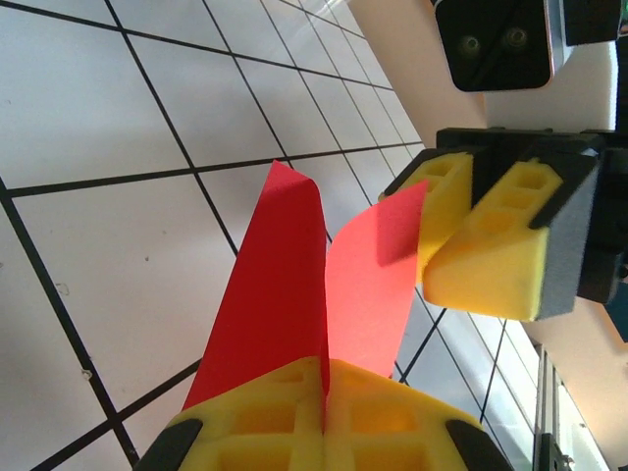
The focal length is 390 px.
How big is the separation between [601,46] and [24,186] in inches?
9.33

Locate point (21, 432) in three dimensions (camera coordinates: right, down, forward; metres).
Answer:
(-0.097, 0.065, 0.128)

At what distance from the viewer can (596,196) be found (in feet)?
0.505

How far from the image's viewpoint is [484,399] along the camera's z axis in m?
0.405

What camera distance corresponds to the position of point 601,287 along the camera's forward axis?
6.26 inches

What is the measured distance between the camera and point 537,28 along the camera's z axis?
14.0 cm

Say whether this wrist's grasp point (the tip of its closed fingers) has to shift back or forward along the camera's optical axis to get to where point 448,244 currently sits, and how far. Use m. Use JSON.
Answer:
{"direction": "forward", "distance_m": 0.036}

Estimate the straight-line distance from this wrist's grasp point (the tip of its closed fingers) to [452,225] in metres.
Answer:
0.095

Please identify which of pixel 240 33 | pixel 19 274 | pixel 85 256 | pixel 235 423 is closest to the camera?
pixel 235 423

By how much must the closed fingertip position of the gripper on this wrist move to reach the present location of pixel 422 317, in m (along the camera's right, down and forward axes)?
(0.106, 0.043, 0.284)

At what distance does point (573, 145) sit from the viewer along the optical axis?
0.144m

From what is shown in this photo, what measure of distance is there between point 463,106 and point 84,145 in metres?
0.612

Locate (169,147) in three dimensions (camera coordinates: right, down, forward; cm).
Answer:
(-8.4, -5.3, 22.8)

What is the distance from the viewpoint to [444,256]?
0.417ft

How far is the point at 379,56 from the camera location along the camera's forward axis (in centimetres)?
69.4

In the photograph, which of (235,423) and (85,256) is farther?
(85,256)

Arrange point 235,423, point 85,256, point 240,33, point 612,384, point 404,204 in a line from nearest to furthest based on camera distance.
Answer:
1. point 235,423
2. point 404,204
3. point 85,256
4. point 240,33
5. point 612,384

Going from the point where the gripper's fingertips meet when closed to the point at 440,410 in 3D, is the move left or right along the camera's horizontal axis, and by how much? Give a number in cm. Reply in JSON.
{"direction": "right", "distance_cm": 2.1}

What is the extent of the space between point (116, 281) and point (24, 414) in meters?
0.059

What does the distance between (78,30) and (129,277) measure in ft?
0.479

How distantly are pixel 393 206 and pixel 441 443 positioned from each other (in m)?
0.076

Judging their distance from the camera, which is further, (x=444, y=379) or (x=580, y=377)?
(x=580, y=377)

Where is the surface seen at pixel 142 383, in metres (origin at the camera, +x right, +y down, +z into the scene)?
(-0.072, 0.062, 0.163)

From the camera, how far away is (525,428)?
458mm

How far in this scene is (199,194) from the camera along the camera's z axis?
0.231 m

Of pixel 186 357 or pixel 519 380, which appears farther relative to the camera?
pixel 519 380

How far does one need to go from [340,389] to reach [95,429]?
0.119 meters
